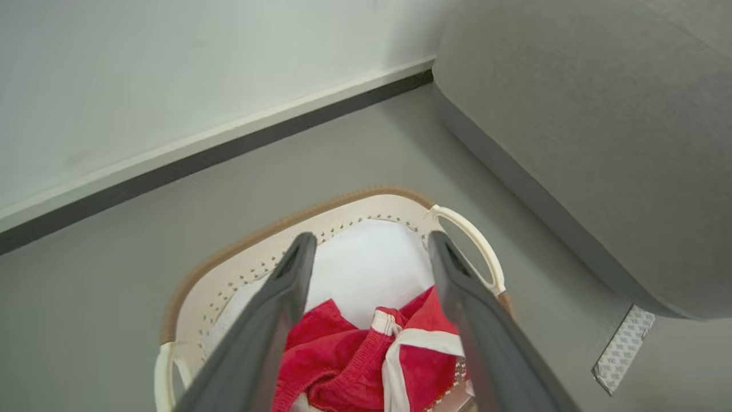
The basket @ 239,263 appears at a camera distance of 286 millimeters.
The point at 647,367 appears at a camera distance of 419 millimeters.
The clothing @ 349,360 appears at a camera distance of 271 millimeters.
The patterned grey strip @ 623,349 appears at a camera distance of 426 millimeters.
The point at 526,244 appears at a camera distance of 503 millimeters.
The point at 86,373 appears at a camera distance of 318 millimeters.
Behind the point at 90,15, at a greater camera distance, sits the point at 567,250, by 247 millimeters.
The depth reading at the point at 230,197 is 467 millimeters.
